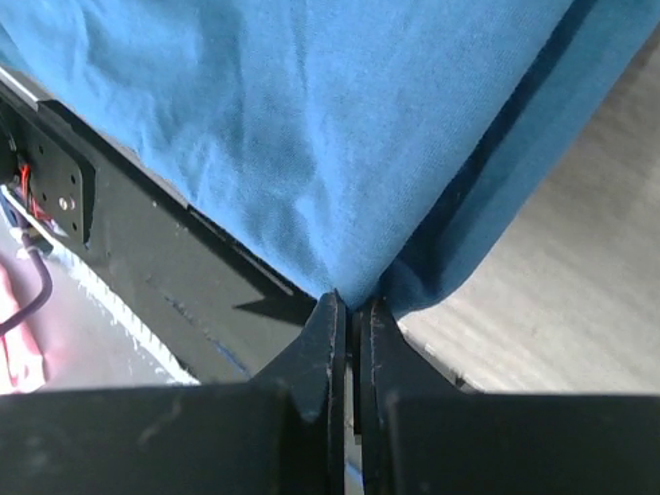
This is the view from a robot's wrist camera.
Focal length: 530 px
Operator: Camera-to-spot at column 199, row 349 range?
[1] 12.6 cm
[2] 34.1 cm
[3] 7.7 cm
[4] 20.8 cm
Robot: 2
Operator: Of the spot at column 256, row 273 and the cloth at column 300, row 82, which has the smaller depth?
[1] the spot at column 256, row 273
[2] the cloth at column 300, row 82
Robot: 2
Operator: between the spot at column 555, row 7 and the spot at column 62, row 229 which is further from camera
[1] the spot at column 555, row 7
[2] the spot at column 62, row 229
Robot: 2
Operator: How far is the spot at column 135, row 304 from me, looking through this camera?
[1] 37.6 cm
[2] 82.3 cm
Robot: 1
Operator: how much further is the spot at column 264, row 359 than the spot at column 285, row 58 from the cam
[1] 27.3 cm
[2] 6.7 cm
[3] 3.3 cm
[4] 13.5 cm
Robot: 4
